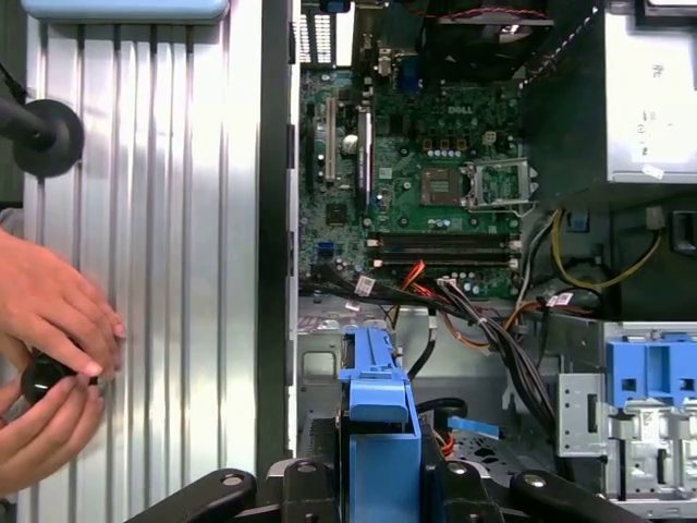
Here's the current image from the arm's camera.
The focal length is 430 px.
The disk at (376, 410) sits 13 centimetres from the camera.
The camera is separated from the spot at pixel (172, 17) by 46 centimetres.
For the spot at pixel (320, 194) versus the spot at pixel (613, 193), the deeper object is the spot at pixel (320, 194).
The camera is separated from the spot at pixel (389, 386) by 13 centimetres.
